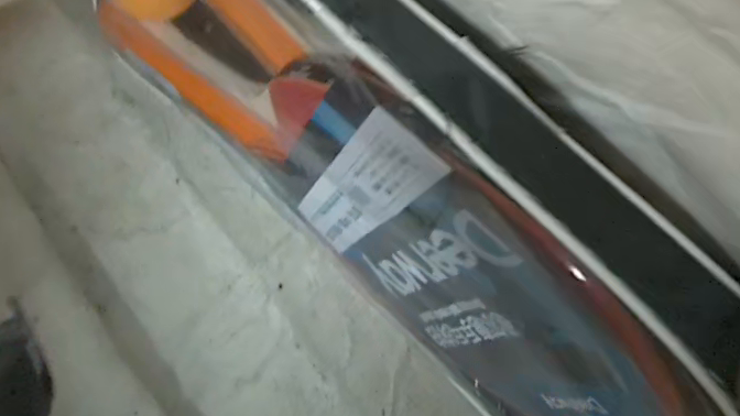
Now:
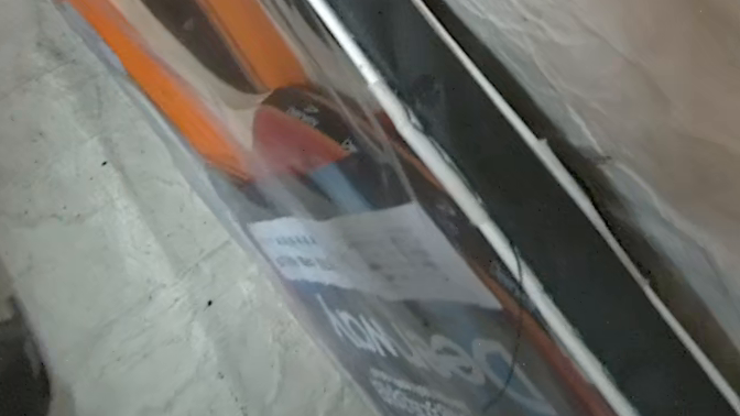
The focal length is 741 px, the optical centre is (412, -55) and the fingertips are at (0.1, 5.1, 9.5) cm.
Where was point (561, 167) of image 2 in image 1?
[484, 58]
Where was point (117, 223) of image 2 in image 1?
[194, 229]
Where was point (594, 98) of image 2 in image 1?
out of view
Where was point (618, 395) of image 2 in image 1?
[549, 218]
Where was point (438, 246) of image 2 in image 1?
[402, 139]
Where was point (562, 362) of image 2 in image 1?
[506, 205]
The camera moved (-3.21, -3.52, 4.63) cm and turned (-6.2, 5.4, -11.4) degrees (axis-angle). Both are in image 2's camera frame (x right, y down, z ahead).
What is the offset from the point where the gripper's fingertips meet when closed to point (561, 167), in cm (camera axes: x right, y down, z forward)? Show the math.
Match in image 1: (484, 58)
Lens distortion: small
Corrected for the turn = (484, 58) rotated by (6.2, -5.4, 11.4) degrees = (398, -18)
Parallax in y = -18 - 167 = -185 px
Pixels from centre = -18 - (-55) = 37 px
Depth = (focal length · move down - pixels from centre · move ahead) / parallax = (741 · (-3.52) - 37 · 4.63) / (-185) = (-2608.32 - 171.31) / (-185) = -2779.63 / (-185) = 15.0 cm
Right of the camera ≈ 3.0 cm
Down from the camera ≈ 4.2 cm
From the fingertips = (right, down, depth) - fingertips = (3.0, 4.2, 15.0) - (0.1, 5.1, 9.5) = (2.9, -0.9, 5.5) cm
If I closed now, would that point be between the fingertips? no
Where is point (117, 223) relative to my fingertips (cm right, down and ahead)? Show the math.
Match in image 1: (194, 229)
Lens distortion: small
Corrected for the turn = (194, 229) rotated by (6.2, -5.4, 11.4) degrees = (80, 94)
Parallax in y = 94 - 223 = -129 px
Pixels from centre = 94 - (-55) = 149 px
Depth = (focal length · move down - pixels from centre · move ahead) / parallax = (741 · (-3.52) - 149 · 4.63) / (-129) = (-2608.32 - 689.87) / (-129) = -3298.19 / (-129) = 25.6 cm
Right of the camera ≈ -10.2 cm
Down from the camera ≈ 9.0 cm
From the fingertips = (right, down, depth) - fingertips = (-10.2, 9.0, 25.6) - (0.1, 5.1, 9.5) = (-10.3, 3.9, 16.1) cm
If I closed now, would that point be between the fingertips? no
